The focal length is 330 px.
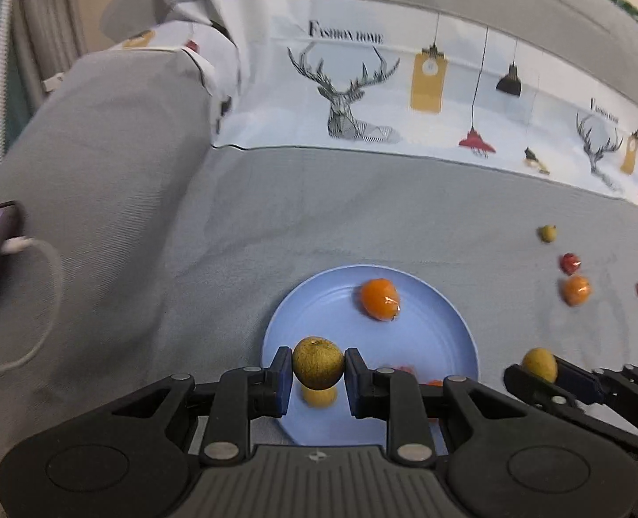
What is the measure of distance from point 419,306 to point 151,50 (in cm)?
44.6

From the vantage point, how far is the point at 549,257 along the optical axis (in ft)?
1.299

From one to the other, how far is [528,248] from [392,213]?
0.691 feet

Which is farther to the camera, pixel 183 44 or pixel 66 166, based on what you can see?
pixel 183 44

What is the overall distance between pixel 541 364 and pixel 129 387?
300mm

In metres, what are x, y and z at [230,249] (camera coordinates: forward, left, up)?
(0.354, 0.098, 0.011)

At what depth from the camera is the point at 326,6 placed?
43.0 centimetres

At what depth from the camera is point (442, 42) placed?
1.509 ft

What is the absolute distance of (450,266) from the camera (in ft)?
1.213

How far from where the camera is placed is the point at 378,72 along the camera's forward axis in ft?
1.657

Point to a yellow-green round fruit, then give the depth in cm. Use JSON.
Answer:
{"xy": [317, 363], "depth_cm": 12.7}

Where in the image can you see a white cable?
(18, 244)

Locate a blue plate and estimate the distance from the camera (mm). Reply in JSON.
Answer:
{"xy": [418, 334], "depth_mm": 307}

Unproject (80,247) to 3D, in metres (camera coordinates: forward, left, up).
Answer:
(0.178, 0.160, 0.010)

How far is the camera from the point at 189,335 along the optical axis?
28.6cm

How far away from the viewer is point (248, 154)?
467 mm

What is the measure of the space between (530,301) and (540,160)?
376 mm

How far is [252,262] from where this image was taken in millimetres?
344

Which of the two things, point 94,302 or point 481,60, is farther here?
point 481,60

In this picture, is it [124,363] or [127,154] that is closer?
[124,363]

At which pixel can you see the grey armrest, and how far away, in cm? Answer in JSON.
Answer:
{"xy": [109, 127], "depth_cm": 23.7}
